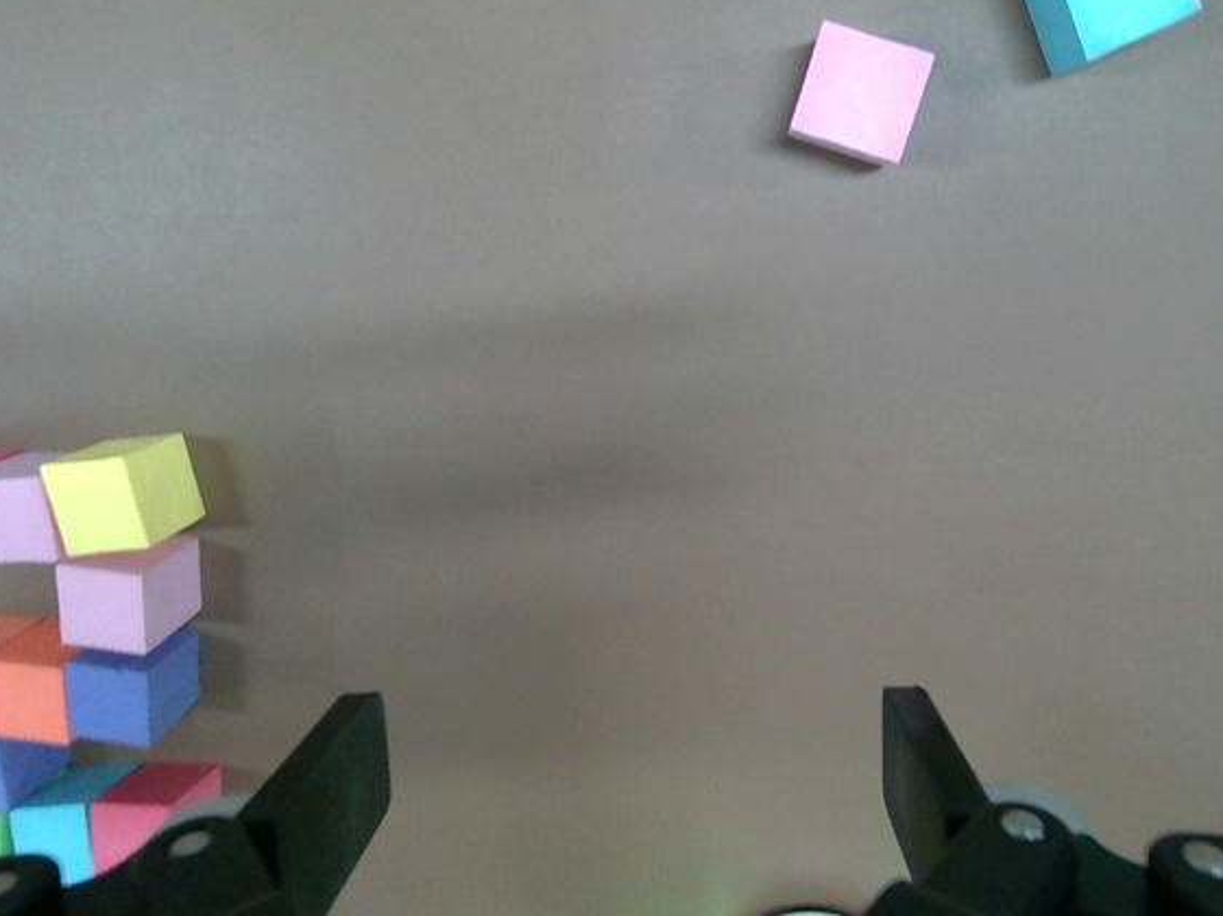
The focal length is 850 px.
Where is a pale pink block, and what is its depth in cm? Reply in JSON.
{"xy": [123, 600], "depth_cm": 55.8}
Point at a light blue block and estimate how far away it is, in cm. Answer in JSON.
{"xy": [49, 823], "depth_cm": 61.3}
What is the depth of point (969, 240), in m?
0.52
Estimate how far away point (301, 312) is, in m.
0.56
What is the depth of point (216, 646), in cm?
63.5
